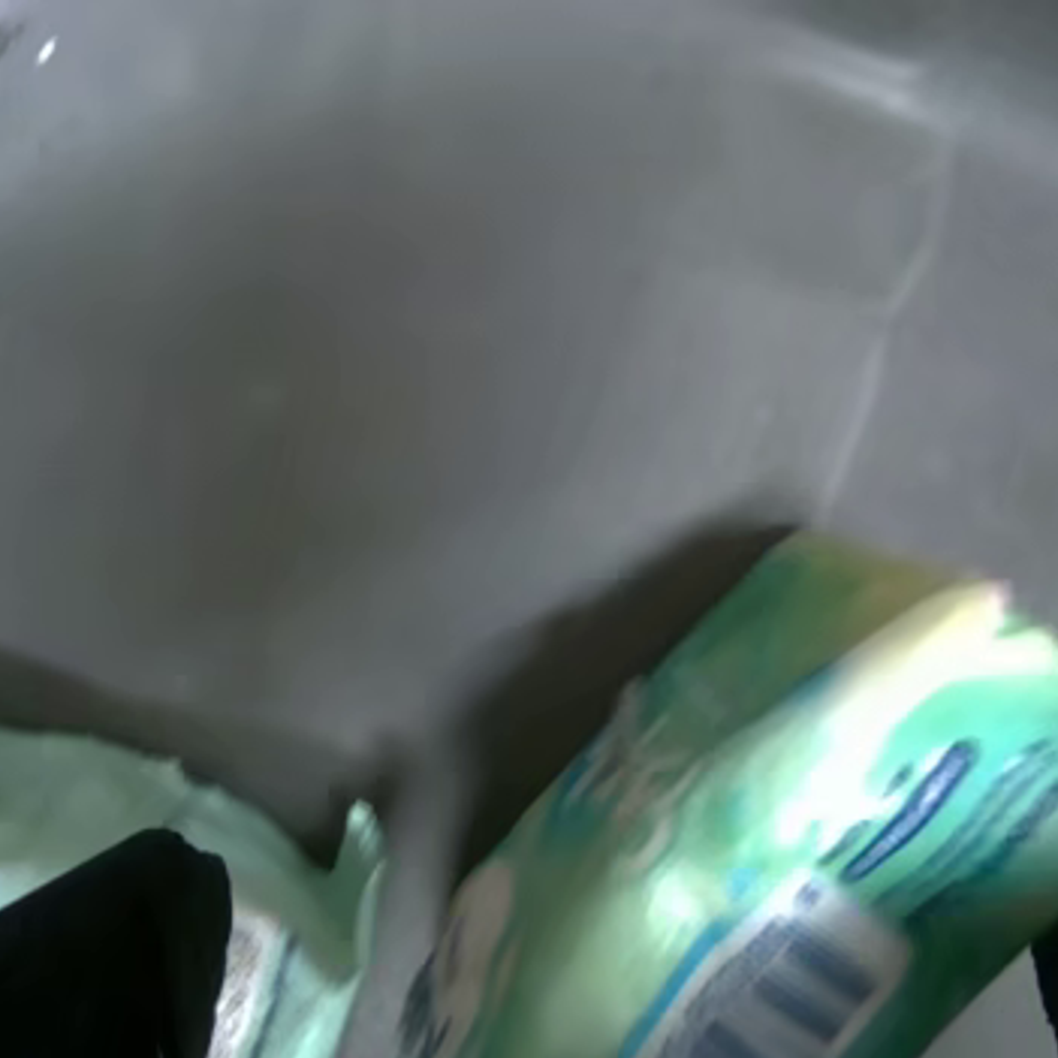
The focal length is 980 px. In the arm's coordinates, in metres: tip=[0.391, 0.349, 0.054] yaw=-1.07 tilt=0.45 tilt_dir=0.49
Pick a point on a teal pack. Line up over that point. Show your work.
Teal pack: pixel (863, 788)
Where the gripper would land: (612, 891)
Error right in the picture ~ 0.020 m
Error up in the picture ~ 0.014 m
Picture right, in the arm's axes = (cos(yaw), sin(yaw)) = (cos(-1.07), sin(-1.07)) = (0.480, -0.877)
Picture up, in the arm's axes = (-sin(yaw), cos(yaw)) = (0.877, 0.480)
Move = error right * picture right + error up * picture up = 0.020 * (0.480, -0.877) + 0.014 * (0.877, 0.480) = (0.022, -0.011) m
Goal = tip + move = (0.391, 0.349) + (0.022, -0.011) = (0.413, 0.338) m
Distance to move = sqrt(0.022**2 + (-0.011)**2) = 0.025 m
Lined up before moving (within 0.02 m)? 0.025 >= 0.02, so no
